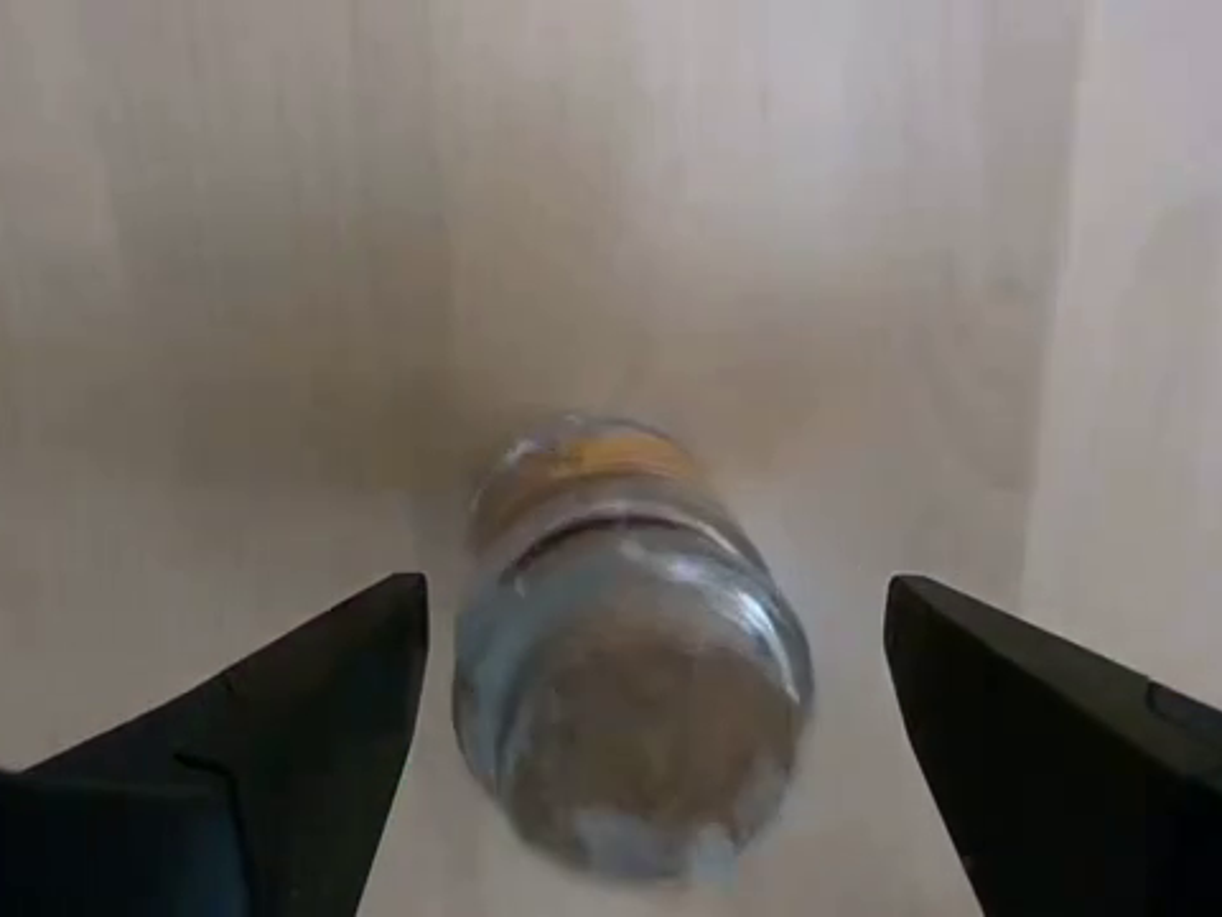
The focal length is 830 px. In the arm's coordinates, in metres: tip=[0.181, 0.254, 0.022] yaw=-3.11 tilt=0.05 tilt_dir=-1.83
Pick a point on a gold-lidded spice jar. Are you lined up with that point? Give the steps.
Gold-lidded spice jar: at (635, 663)
Where the gripper would land: (658, 601)
Error right in the image ≈ -0.006 m
Error up in the image ≈ 0.007 m (as if seen from straight overhead; perspective puts the point's pixel below the landing spot)
Image right, in the arm's axes = (cos(yaw), sin(yaw)) = (cos(-3.11), sin(-3.11)) = (-1.000, -0.032)
Image up, in the arm's axes = (-sin(yaw), cos(yaw)) = (0.032, -1.000)
Move = error right × image right + error up × image up = -0.006 × (-1.000, -0.032) + 0.007 × (0.032, -1.000) = (0.006, -0.007) m
Target = tip + move = (0.181, 0.254) + (0.006, -0.007) = (0.187, 0.247) m
Length of the move = √(0.006² + (-0.007)²) = 0.009 m
Lined up (within 0.02 m)? 0.009 < 0.02, so yes
